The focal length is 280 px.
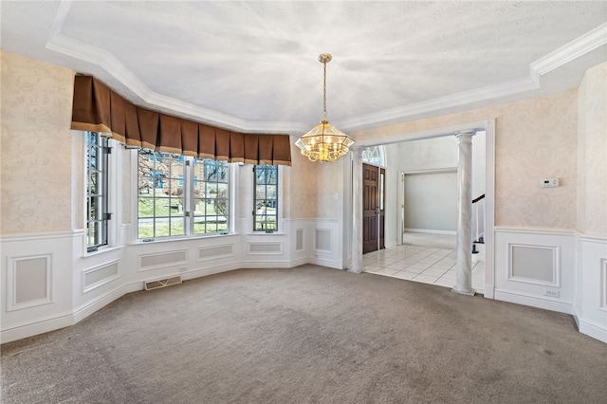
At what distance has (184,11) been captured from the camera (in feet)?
6.77

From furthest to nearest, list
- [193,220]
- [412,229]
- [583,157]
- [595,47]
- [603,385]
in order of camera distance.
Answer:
1. [412,229]
2. [193,220]
3. [583,157]
4. [595,47]
5. [603,385]

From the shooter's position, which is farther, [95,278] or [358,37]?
[95,278]

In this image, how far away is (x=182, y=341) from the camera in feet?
8.17

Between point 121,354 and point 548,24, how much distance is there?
438 centimetres

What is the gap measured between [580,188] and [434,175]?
797 centimetres

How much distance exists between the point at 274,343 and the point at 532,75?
12.6ft

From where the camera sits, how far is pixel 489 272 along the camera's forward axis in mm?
3674

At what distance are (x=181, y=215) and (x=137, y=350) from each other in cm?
255

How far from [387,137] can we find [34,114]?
4455 millimetres

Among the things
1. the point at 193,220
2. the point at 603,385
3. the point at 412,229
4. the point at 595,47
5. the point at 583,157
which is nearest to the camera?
the point at 603,385

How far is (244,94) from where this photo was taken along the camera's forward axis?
3.63 m

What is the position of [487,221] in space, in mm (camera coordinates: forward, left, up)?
(3727, -2482, -263)

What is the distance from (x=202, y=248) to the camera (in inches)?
184

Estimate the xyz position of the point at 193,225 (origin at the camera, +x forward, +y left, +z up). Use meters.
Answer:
(4.68, 1.86, -0.40)

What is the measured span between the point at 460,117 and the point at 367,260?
3372mm

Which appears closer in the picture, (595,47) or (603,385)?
(603,385)

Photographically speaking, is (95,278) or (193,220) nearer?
(95,278)

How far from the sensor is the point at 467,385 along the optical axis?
6.24ft

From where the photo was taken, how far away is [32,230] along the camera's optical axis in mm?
2604

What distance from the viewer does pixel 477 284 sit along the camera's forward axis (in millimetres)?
4332

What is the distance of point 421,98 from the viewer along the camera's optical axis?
375cm

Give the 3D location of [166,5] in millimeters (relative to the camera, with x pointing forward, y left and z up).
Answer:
(1996, 993, 1426)
